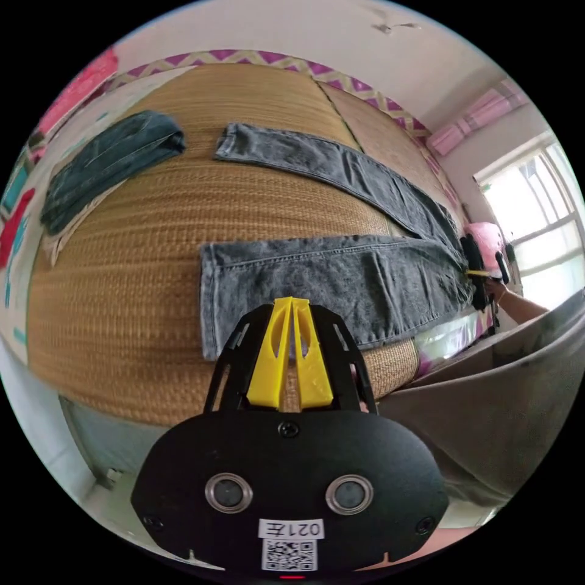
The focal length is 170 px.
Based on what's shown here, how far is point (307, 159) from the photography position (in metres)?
0.425

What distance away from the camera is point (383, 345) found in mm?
398

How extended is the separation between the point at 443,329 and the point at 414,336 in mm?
274

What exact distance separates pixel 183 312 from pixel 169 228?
18.3 centimetres

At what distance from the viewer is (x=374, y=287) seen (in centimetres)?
41.3

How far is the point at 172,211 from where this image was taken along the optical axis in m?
0.291

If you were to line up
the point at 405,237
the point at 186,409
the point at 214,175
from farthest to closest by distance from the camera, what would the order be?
the point at 405,237, the point at 214,175, the point at 186,409

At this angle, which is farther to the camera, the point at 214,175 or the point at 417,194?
the point at 417,194

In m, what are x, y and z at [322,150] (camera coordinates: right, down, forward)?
(0.096, -0.508, 0.458)

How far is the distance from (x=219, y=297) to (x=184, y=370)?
0.480ft

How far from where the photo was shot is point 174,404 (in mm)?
228

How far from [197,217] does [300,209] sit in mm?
241

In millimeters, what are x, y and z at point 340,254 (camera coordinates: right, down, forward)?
(112, -104, 396)

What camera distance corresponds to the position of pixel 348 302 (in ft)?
1.232

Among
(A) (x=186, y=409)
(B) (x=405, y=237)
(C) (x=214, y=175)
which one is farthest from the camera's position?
(B) (x=405, y=237)

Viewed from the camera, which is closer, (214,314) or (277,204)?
(214,314)

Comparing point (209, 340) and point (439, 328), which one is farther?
point (439, 328)

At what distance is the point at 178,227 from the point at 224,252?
12.5cm

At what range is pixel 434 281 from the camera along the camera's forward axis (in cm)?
56.3

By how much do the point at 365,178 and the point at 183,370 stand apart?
0.776m

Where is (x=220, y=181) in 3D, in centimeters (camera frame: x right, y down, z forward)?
(-17.8, -27.9, 33.6)

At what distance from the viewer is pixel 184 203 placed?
30.2 cm

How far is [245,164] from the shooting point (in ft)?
1.200
